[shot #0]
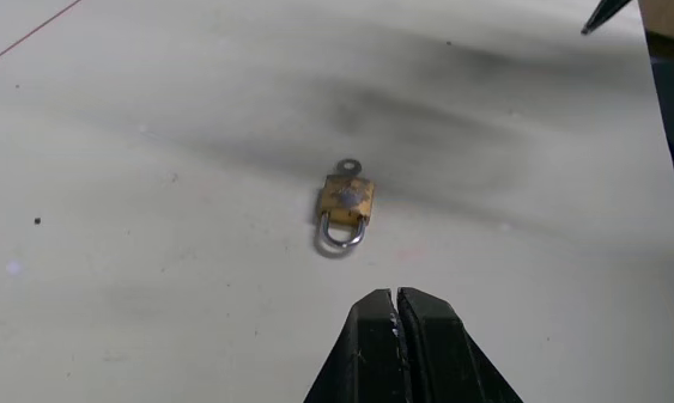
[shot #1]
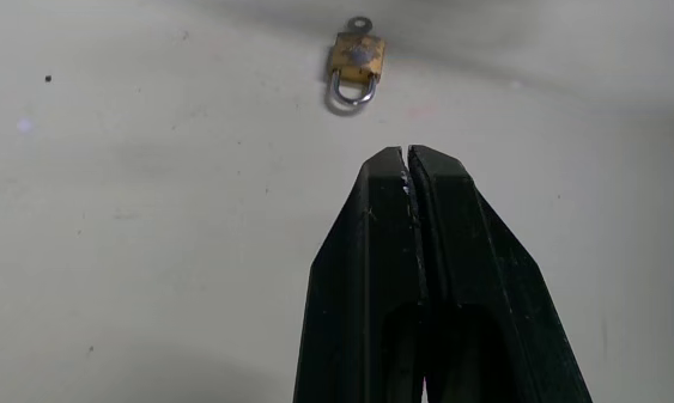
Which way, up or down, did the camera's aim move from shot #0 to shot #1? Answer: down
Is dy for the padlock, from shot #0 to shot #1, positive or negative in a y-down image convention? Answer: negative
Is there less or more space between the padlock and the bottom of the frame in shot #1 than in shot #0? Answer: more
